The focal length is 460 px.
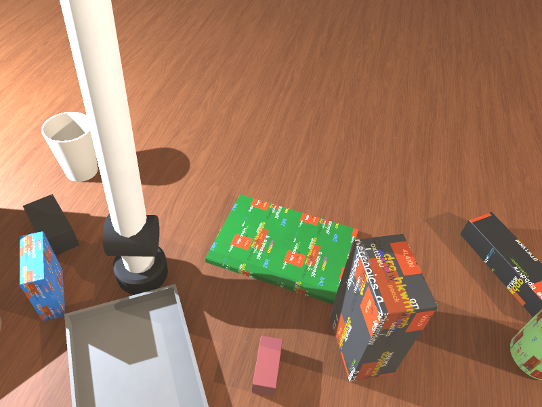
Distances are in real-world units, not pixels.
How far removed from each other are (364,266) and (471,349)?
0.245m

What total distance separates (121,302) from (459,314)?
45.7 cm

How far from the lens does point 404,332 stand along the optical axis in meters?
0.483

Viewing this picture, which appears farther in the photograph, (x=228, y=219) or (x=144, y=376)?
(x=228, y=219)

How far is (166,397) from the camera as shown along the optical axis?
0.538 metres

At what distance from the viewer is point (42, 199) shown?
0.679 m

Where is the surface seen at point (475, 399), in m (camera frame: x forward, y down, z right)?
(0.561, 0.239, 0.249)

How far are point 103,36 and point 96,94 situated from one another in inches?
2.20

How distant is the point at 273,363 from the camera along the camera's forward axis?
549 mm

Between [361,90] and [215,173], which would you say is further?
[361,90]

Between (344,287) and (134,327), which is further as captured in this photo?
(134,327)

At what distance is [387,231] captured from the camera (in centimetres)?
72.9

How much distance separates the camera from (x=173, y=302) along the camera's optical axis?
0.621 m

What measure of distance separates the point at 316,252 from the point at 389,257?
8.07 inches

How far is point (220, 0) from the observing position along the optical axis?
122.5cm

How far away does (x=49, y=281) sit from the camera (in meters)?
0.557

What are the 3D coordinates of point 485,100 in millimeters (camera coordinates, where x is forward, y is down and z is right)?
(989, -221, 460)
